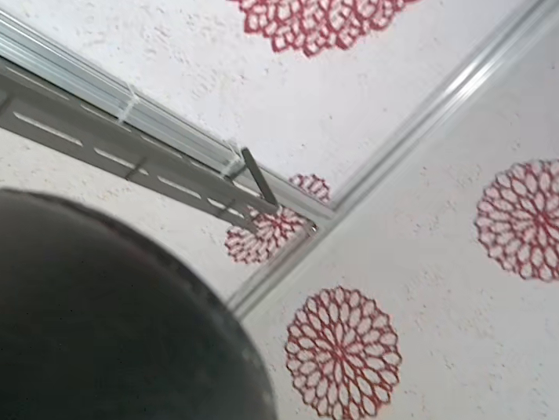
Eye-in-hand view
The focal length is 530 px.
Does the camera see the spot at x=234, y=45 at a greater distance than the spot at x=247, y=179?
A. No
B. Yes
A.
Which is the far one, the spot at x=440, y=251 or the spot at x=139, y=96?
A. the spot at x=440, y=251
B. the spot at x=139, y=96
A.
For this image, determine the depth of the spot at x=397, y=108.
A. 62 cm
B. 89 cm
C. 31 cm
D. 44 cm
B.
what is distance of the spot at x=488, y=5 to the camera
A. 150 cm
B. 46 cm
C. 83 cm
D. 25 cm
C.
